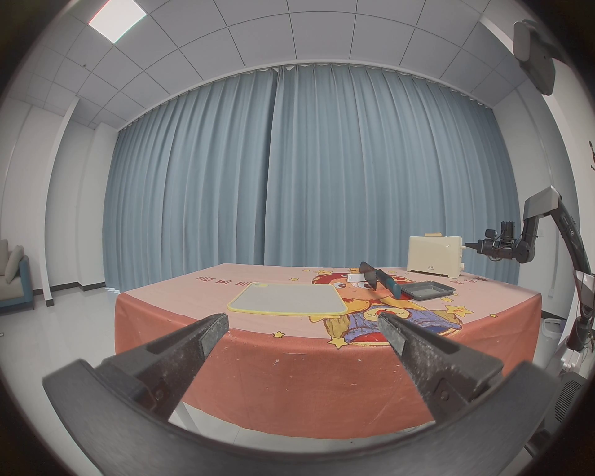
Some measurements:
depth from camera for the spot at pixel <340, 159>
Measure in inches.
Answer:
The depth is 48.4in.
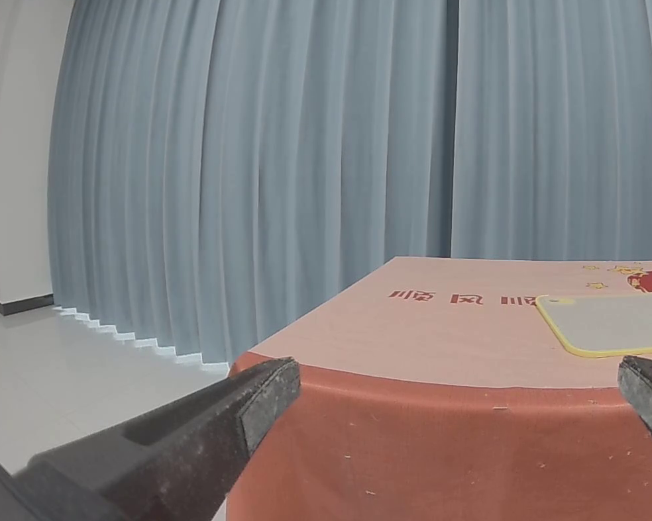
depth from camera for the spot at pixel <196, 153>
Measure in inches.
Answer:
The depth is 66.7in.
